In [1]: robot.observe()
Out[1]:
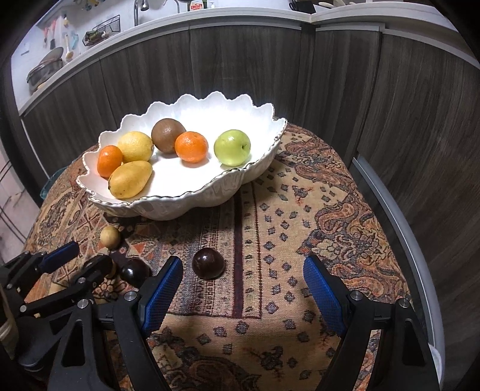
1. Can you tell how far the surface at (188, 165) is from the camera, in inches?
approximately 10.0 inches
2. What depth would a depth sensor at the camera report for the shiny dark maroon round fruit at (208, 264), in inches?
approximately 5.6 inches
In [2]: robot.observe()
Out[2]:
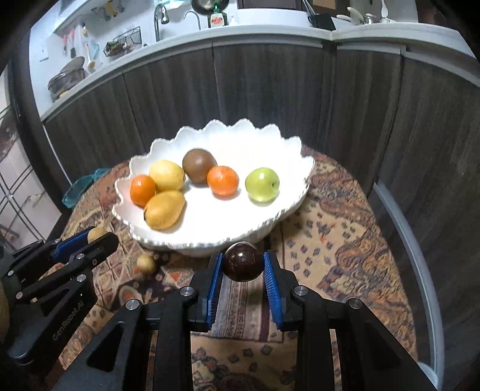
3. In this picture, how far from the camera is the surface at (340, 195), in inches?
approximately 10.6 inches
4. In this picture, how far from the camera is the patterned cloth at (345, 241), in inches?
approximately 8.2 inches
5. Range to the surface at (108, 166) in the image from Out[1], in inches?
approximately 7.7 inches
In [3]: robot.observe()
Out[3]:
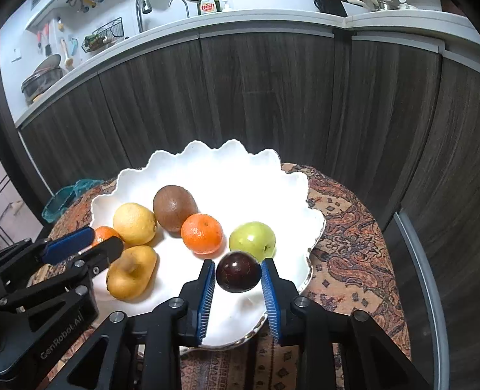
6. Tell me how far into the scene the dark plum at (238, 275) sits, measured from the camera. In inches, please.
approximately 4.1 inches
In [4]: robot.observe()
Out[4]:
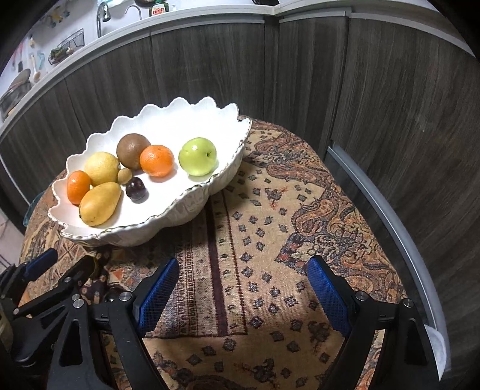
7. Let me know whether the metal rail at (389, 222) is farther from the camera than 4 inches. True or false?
true
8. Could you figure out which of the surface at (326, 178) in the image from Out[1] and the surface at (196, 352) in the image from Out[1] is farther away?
the surface at (326, 178) in the image from Out[1]
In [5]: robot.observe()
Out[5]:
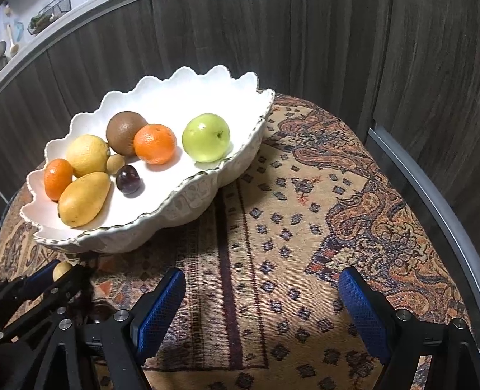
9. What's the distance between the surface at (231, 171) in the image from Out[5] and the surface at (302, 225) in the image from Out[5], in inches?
approximately 2.7 inches
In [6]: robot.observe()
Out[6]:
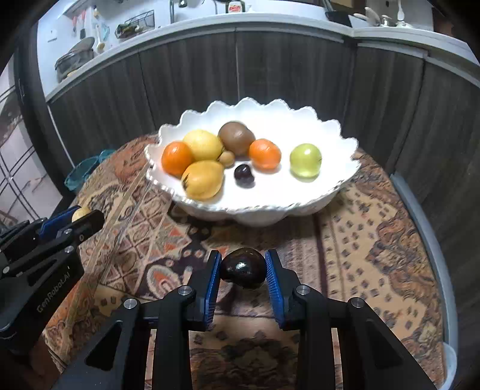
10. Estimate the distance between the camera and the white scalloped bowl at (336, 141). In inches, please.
approximately 9.5 inches
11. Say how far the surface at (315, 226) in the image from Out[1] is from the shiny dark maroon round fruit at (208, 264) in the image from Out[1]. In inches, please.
approximately 4.5 inches
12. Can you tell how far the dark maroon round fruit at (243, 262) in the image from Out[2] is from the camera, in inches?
approximately 4.3 inches
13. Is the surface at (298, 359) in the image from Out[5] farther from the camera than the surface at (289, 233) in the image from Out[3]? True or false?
false
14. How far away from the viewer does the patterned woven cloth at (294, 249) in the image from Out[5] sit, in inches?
approximately 6.1 inches
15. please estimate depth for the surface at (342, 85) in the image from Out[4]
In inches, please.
approximately 11.4 inches
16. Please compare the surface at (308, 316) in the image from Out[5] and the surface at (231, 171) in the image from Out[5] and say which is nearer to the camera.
the surface at (308, 316) in the image from Out[5]
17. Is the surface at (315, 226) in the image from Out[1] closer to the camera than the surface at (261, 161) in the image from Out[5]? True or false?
true
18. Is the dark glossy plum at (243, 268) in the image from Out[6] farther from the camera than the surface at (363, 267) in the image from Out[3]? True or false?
false
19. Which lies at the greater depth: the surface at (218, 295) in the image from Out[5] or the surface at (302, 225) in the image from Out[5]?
the surface at (302, 225) in the image from Out[5]
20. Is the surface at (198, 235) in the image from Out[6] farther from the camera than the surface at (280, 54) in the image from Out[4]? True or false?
false
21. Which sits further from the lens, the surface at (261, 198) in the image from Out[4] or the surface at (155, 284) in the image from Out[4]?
the surface at (261, 198) in the image from Out[4]
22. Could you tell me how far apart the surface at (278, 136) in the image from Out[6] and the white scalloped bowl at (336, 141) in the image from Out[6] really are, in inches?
approximately 4.4 inches
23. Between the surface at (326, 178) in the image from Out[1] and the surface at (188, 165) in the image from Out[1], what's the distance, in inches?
approximately 7.7 inches
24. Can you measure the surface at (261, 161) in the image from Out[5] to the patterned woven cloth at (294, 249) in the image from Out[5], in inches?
approximately 4.1 inches
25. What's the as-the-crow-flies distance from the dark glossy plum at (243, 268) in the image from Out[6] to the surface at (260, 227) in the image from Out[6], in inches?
approximately 4.2 inches
